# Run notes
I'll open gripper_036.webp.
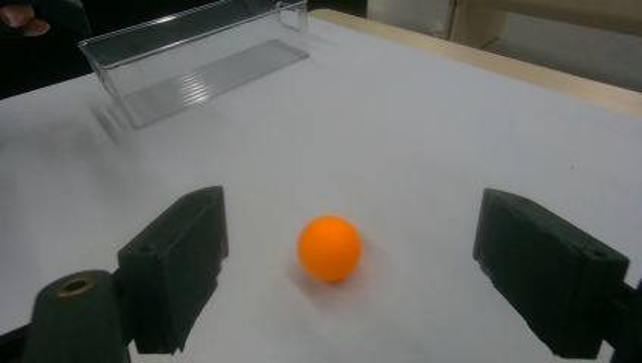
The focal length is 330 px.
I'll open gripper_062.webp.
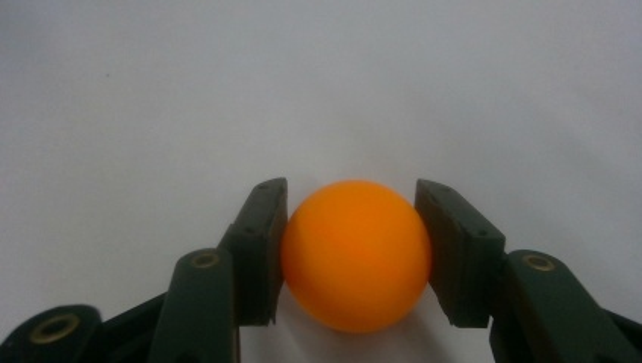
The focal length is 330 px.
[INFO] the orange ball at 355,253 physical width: 3 cm
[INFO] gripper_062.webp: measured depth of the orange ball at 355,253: 7 cm
